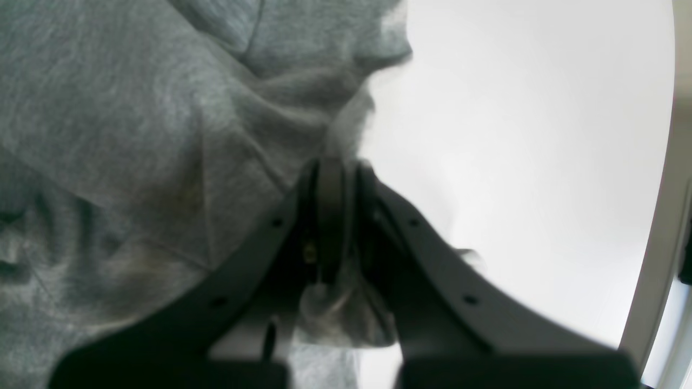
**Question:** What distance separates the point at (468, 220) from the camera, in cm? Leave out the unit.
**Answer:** 23.7

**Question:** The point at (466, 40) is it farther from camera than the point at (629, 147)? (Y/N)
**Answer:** N

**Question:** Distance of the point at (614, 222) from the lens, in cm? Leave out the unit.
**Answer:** 30.8

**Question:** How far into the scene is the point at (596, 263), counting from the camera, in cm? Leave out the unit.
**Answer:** 30.5

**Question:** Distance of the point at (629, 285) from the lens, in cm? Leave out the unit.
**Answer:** 33.2

